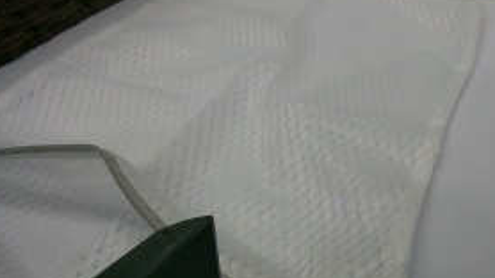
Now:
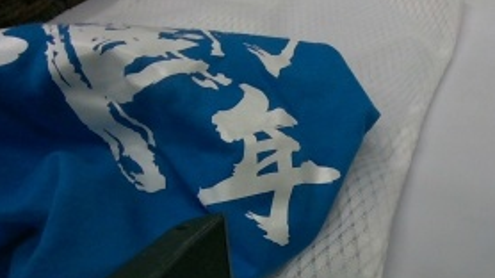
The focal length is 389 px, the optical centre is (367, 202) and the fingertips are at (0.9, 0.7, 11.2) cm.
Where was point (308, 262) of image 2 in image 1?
[332, 273]
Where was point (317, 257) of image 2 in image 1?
[341, 268]
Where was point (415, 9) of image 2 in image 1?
[434, 22]
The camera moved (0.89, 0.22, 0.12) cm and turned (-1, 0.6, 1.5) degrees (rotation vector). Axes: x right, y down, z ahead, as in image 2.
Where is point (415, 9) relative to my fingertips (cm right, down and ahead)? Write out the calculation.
Match in image 1: (434, 22)
Lens distortion: small
Corrected for the turn = (434, 22) rotated by (1, -0.6, -1.5) degrees = (426, 12)
Shift in x = 426 - 415 = 11 px
Pixels from centre = 426 - 367 = 59 px
Depth = (focal length * move right - pixels from centre * move ahead) / shift = (389 * 0.89 - 59 * 0.12) / 11 = (346.21 - 7.08) / 11 = 339.13 / 11 = 30.8 cm
Right of the camera = (x - centre x) * depth / focal length = (415 - 367) * 30.8 / 389 = 3.8 cm
Down from the camera = (y - centre y) * depth / focal length = (9 - 202) * 30.8 / 389 = -15.3 cm
From the fingertips = (right, down, depth) - fingertips = (3.8, -15.3, 30.8) - (0.9, 0.7, 11.2) = (2.9, -16.0, 19.6) cm
Would the fingertips close on that exact spot? no
